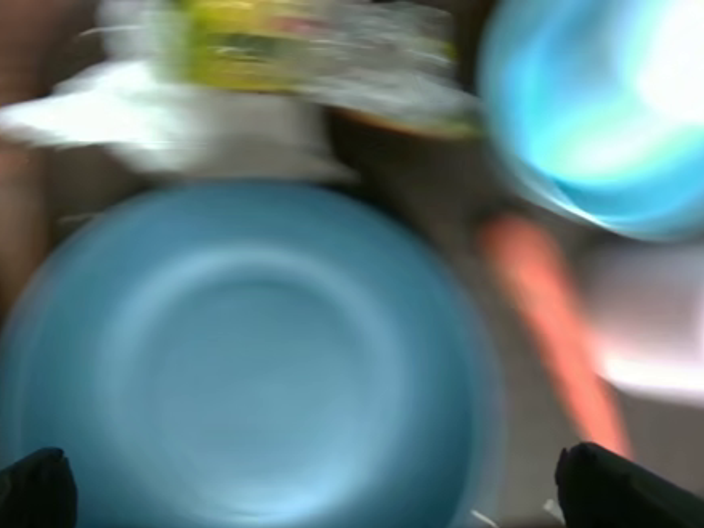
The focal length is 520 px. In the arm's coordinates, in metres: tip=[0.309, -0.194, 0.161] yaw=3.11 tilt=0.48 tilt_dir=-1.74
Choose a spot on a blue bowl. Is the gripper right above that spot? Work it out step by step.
Blue bowl: at (242, 355)
Going straight down, the gripper lands at: (288, 366)
Offset right in the picture ≈ -0.023 m
Offset up in the picture ≈ 0.005 m
Picture right, in the arm's axes = (cos(yaw), sin(yaw)) = (cos(3.11), sin(3.11)) = (-1.000, 0.032)
Picture up, in the arm's axes = (-sin(yaw), cos(yaw)) = (-0.032, -1.000)
Move = offset right * picture right + offset up * picture up = -0.023 * (-1.000, 0.032) + 0.005 * (-0.032, -1.000) = (0.023, -0.006) m
New position = tip + move = (0.309, -0.194) + (0.023, -0.006) = (0.332, -0.200) m
Length of the move = sqrt(0.023^2 + (-0.006)^2) = 0.024 m
Lined up (within 0.02 m)? 0.024 >= 0.02, so no
